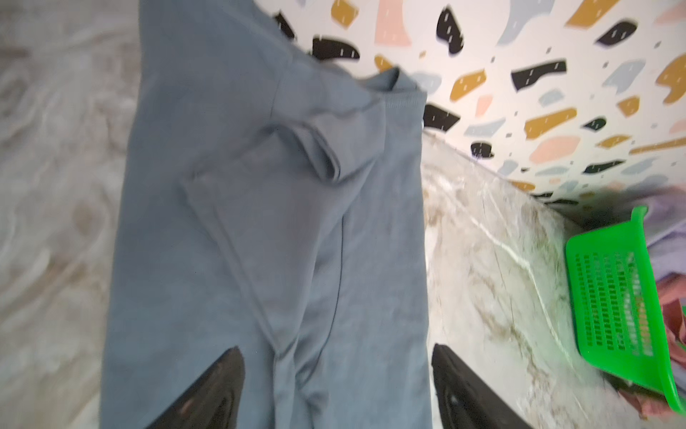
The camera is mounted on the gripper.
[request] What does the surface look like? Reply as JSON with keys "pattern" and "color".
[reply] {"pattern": "marbled", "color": "off-white with brownish-grey veins"}
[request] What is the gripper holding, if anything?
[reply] The gripper's fingers are apart and don't appear to be holding anything.
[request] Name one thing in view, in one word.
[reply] Basket
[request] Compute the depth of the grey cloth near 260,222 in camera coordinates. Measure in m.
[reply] It's roughly 0.179 meters from the lens.
